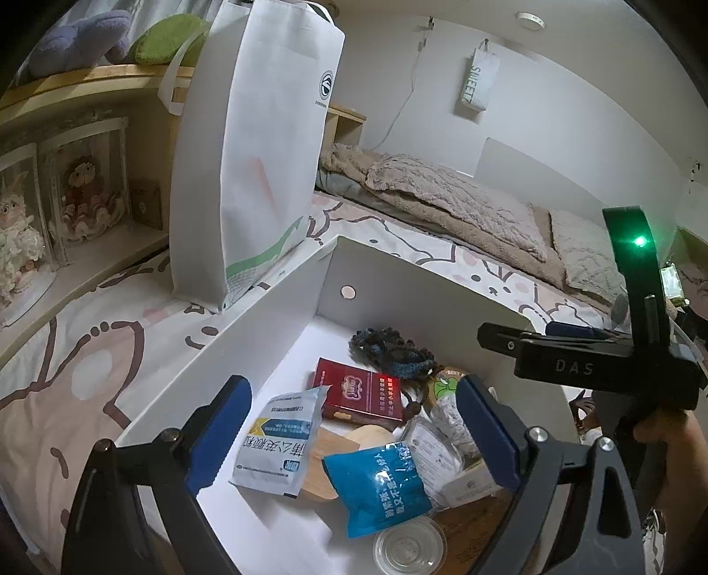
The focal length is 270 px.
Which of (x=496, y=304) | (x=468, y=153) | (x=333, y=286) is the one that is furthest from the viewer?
(x=468, y=153)

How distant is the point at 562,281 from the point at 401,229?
61.6 cm

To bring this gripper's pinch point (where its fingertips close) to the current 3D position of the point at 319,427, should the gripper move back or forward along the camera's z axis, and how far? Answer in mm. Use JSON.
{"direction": "forward", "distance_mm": 63}

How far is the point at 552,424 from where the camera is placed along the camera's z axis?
172 mm

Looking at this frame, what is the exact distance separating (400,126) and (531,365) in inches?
49.84

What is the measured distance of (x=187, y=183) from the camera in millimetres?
226

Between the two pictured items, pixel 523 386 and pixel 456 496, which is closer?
pixel 456 496

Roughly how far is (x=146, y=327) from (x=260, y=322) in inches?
6.90

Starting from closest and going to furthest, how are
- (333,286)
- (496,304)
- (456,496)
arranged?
(456,496)
(496,304)
(333,286)

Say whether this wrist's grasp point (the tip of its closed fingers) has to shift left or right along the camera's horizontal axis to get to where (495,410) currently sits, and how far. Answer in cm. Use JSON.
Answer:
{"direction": "right", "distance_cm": 5.0}

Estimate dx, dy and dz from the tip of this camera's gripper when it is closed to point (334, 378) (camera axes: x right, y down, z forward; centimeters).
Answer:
(-1.5, 3.7, 12.0)

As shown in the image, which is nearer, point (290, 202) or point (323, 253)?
point (323, 253)

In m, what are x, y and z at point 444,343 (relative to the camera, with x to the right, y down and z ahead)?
(0.118, 0.050, 0.328)

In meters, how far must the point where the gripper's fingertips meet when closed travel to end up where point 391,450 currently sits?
0.097

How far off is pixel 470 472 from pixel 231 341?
189mm

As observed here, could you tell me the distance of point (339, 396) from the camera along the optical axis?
0.236 metres

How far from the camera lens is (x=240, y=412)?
94 millimetres

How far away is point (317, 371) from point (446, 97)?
1.261m

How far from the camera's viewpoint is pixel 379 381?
26.5cm

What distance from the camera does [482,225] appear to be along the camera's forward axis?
77.1 cm

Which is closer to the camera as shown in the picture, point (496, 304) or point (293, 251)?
point (496, 304)

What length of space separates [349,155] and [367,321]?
29.38 inches

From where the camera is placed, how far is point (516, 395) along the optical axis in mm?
250

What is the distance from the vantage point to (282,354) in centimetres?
27.3

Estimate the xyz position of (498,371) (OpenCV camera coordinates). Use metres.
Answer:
(0.194, 0.090, 0.313)

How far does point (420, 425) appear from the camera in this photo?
22.8cm

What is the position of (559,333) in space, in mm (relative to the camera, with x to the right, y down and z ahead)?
(193, 28, 196)
